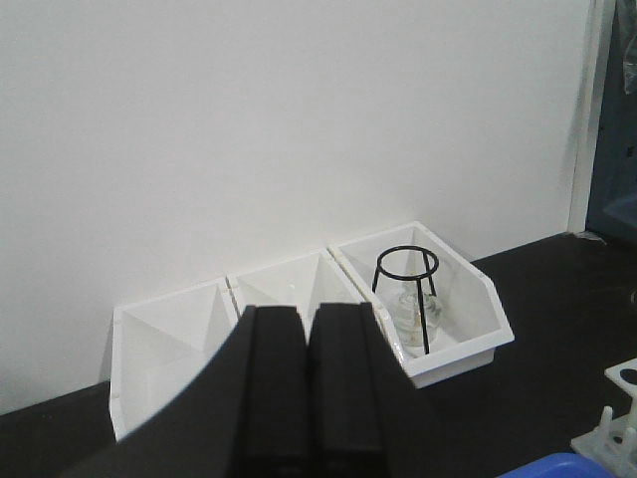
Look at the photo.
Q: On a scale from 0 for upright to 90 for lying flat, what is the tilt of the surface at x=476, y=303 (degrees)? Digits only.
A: 5
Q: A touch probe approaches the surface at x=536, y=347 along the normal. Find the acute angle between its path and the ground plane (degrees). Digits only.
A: 90
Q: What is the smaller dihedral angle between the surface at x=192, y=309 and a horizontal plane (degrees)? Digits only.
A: 88
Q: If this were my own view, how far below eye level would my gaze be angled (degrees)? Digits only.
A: 30
